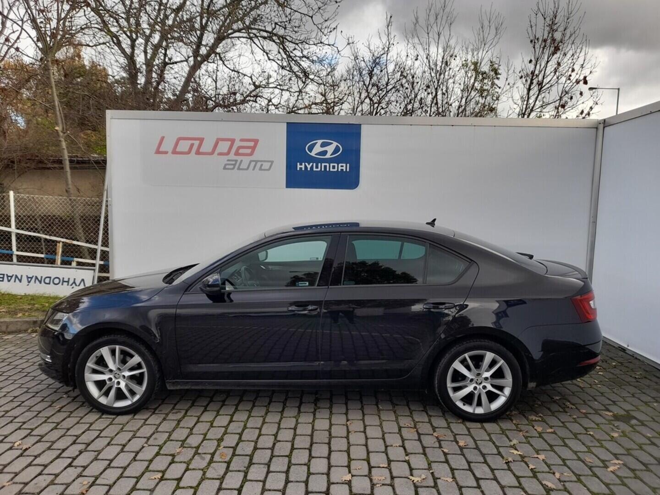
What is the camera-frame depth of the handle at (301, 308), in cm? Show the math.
Opposite edges: (287, 309), (319, 309)
Real size across the view: about 23.6 cm
Apparent size = 319 - 287 = 32 px
Focal length: about 480 px
Distance = focal length * real size / apparent size = 480 * 23.6 / 32 = 354.0 cm
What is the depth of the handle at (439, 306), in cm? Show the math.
Opposite edges: (422, 306), (456, 306)
Real size across the view: about 24.8 cm
Apparent size = 456 - 422 = 34 px
Distance = focal length * real size / apparent size = 480 * 24.8 / 34 = 350.1 cm
